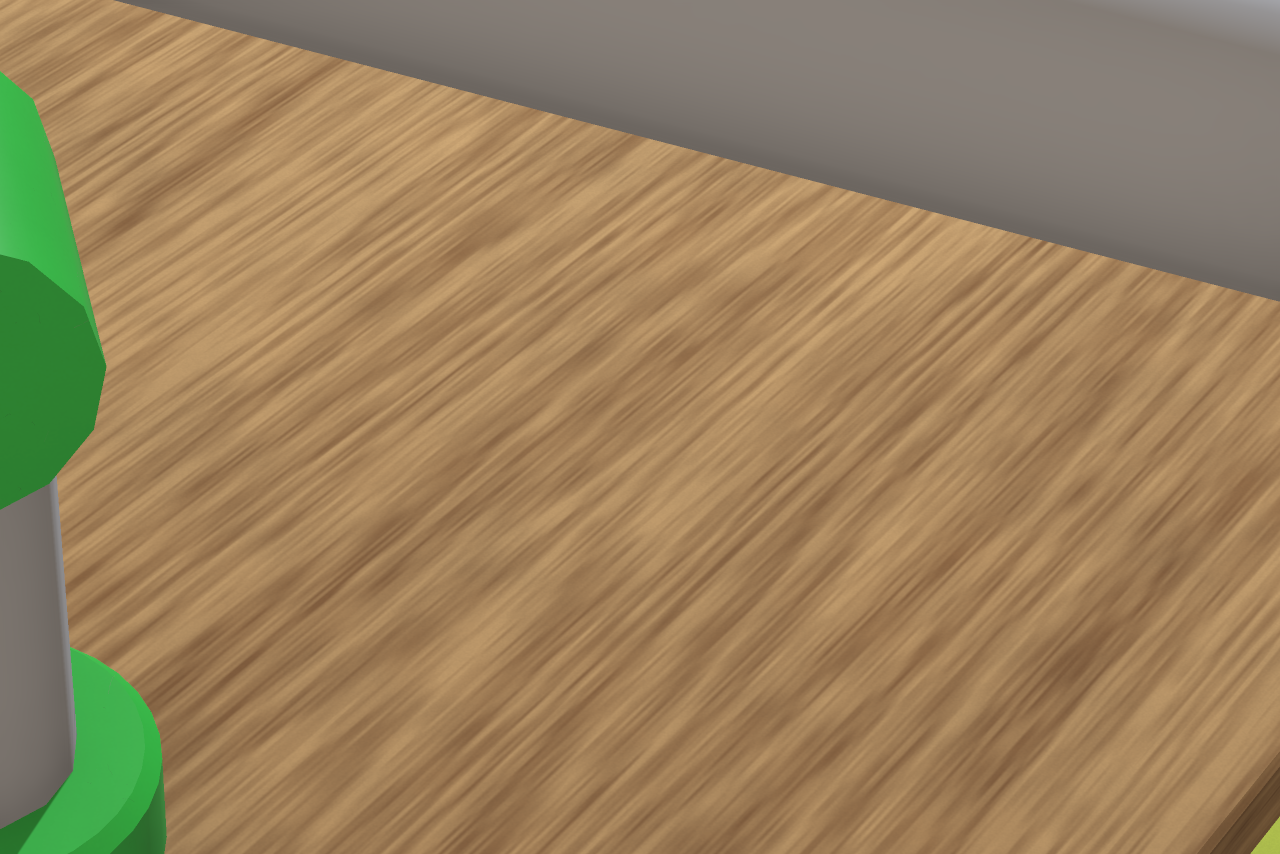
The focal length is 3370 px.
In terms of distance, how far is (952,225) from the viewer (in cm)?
107.9

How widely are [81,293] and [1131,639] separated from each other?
34.6 centimetres

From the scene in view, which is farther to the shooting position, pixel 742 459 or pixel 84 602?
pixel 742 459

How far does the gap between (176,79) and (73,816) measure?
38.5 cm

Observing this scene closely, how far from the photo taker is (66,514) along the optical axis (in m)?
0.95

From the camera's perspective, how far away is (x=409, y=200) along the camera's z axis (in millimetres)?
1076

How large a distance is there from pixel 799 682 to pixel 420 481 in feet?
0.43

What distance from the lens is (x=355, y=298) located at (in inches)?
40.68

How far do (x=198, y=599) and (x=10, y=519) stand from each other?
17.4 cm

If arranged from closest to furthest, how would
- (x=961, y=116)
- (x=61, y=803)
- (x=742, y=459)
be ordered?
(x=961, y=116)
(x=61, y=803)
(x=742, y=459)

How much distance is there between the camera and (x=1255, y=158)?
23.17 inches

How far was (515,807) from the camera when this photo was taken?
2.831 ft

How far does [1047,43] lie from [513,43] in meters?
0.10

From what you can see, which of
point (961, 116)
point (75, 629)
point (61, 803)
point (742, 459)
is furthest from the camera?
point (742, 459)

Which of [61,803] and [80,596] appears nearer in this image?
[61,803]

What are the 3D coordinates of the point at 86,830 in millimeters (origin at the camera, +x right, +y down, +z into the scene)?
(-132, 96, 801)

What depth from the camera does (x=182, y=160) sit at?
1.09 metres

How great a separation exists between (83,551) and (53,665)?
0.15 meters

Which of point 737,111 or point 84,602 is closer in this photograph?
point 737,111

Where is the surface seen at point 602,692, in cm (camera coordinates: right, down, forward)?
(-1.0, 7.1, 89.9)

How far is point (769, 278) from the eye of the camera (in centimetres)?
105.2

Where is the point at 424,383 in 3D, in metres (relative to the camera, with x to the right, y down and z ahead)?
(-0.064, -0.013, 1.001)

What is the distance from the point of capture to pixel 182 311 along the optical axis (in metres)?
1.02
